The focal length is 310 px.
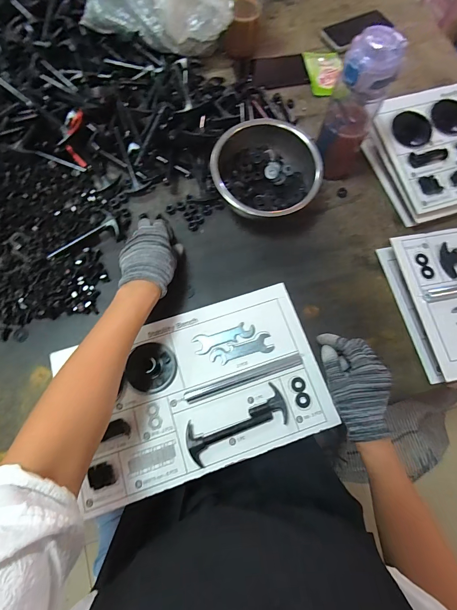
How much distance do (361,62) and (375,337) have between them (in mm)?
380

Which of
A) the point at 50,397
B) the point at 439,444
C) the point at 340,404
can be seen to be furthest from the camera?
the point at 439,444

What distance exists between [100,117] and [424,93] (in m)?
0.59

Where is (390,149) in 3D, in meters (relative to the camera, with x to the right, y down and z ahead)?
(0.283, -0.270, 0.541)

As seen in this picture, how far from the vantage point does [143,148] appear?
0.54 meters

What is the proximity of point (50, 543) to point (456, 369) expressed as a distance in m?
0.51

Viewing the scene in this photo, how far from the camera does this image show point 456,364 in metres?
0.44

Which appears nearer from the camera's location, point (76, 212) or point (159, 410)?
point (159, 410)

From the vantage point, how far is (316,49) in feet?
2.24

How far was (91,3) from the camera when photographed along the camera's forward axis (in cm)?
60.9

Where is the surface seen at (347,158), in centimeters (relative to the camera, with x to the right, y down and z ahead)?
(21.0, -26.0, 54.9)

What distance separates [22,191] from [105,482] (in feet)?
1.58

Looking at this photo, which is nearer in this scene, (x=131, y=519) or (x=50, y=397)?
(x=50, y=397)

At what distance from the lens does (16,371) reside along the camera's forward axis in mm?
455

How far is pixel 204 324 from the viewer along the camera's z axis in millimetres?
479

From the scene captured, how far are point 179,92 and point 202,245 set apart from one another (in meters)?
0.29

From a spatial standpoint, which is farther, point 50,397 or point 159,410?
point 159,410

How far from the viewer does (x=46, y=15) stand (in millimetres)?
620

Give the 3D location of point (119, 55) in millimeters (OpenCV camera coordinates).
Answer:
(-223, -512, 637)

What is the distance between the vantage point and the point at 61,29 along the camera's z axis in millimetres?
617

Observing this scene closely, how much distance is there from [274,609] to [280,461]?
0.28 meters

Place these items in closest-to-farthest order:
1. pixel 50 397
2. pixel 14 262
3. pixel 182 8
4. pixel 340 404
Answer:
pixel 50 397 → pixel 340 404 → pixel 14 262 → pixel 182 8

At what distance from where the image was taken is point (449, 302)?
18.21 inches
